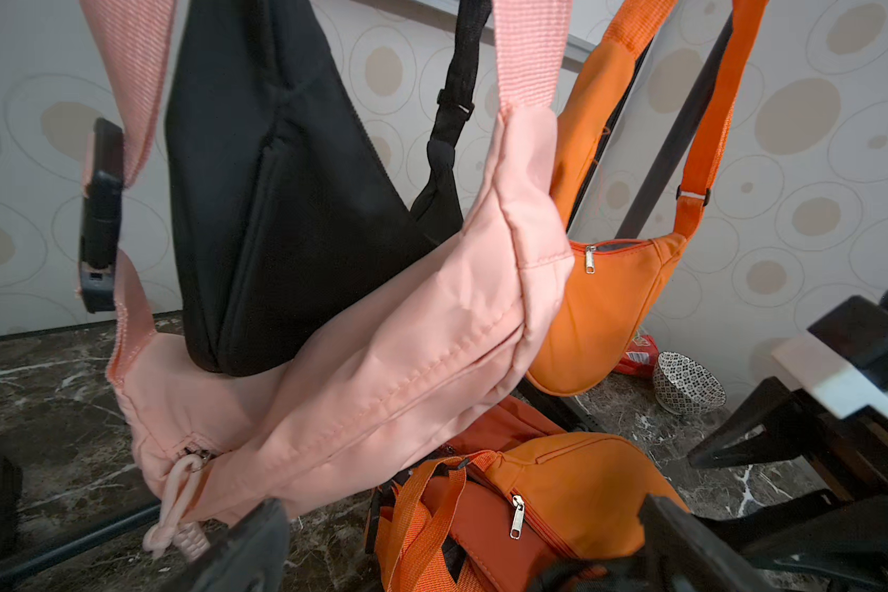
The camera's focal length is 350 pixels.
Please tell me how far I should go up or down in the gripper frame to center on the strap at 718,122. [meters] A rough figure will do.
Up 0.09 m

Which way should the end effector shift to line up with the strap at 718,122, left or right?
Right

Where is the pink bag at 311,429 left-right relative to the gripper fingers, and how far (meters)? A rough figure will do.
Left 0.07 m

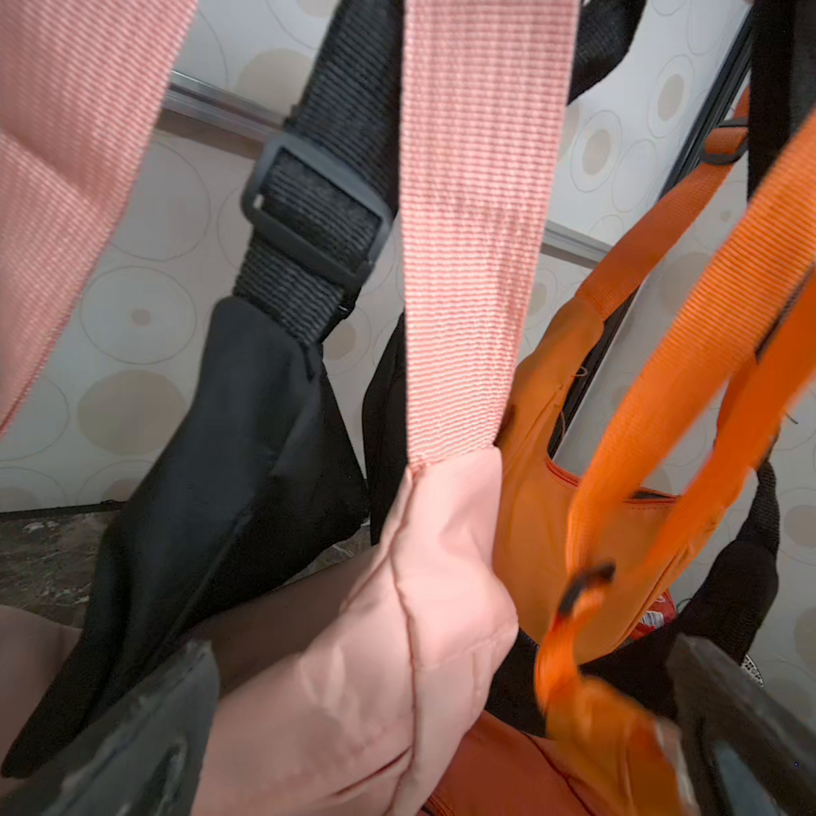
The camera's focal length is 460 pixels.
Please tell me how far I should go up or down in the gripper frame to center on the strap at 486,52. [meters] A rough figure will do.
Up 0.11 m

